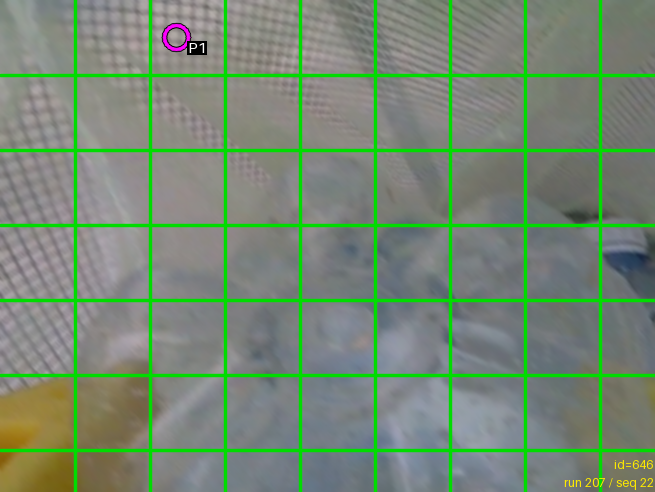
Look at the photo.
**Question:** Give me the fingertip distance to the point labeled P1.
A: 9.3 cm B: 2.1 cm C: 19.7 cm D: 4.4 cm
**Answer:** A

